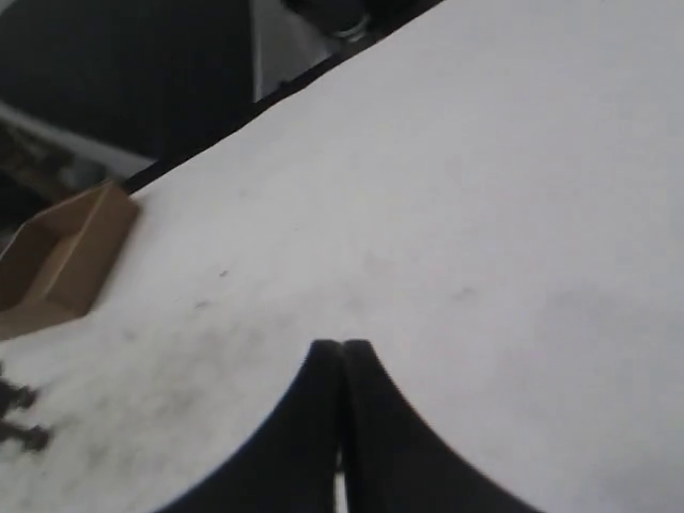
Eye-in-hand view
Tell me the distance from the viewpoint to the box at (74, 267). about 49 cm
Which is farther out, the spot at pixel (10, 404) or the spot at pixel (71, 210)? the spot at pixel (71, 210)
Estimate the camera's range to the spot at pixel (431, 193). about 33 cm
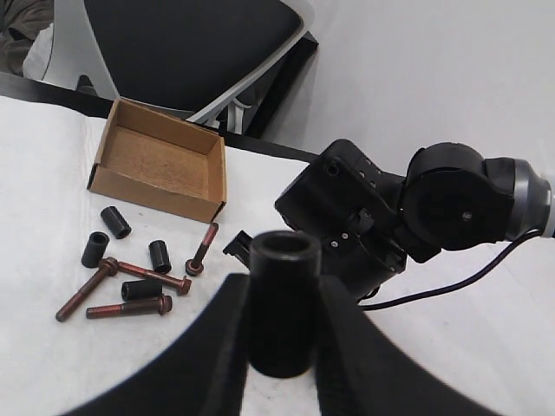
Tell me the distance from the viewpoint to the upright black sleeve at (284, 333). about 11 cm
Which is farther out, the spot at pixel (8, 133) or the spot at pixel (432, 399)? the spot at pixel (8, 133)
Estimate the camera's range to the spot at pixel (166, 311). about 40 cm
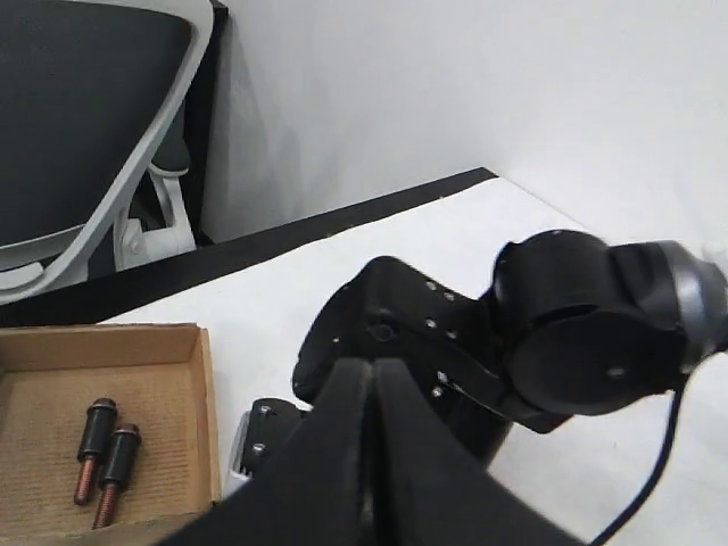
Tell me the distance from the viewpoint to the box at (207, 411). about 40 cm
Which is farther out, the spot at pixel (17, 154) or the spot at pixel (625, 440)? the spot at pixel (17, 154)
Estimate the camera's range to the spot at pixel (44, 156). about 65 cm
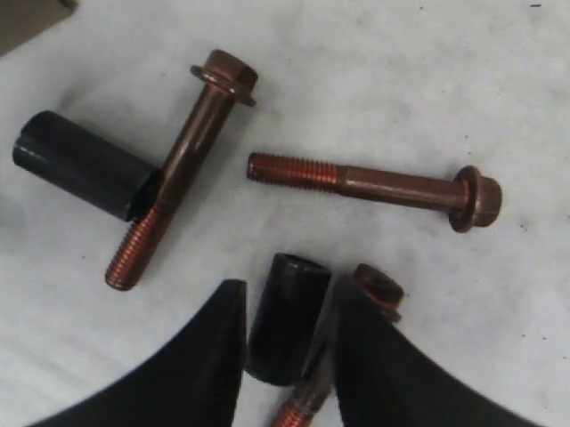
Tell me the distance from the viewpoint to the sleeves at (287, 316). about 12 cm
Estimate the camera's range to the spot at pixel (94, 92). about 13 cm
